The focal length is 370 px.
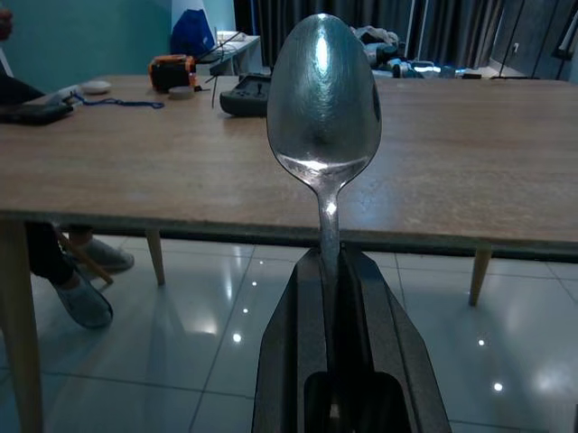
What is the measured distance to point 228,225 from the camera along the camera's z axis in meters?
0.369

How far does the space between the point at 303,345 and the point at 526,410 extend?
103.7 centimetres

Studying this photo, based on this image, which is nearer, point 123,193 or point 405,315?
point 405,315

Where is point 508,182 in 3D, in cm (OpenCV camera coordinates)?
(25.8, -3.8, 44.2)

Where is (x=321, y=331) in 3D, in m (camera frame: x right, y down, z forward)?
(0.006, 0.023, 0.072)

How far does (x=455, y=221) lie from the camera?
0.366m

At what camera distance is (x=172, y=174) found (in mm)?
453

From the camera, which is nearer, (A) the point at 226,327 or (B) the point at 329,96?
(B) the point at 329,96

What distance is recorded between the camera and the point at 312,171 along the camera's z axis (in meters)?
0.125

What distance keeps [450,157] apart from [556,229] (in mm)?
173

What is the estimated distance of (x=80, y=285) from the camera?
1.001 metres

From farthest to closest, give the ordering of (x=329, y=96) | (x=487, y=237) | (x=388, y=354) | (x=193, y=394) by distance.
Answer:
(x=193, y=394) → (x=487, y=237) → (x=329, y=96) → (x=388, y=354)

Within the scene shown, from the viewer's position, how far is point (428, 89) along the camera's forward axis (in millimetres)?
861

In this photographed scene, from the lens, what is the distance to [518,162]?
1.607ft

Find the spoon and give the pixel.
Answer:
(324, 99)

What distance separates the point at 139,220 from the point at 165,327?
0.747m

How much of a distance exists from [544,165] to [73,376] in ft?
3.481

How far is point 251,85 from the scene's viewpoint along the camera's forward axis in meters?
0.682
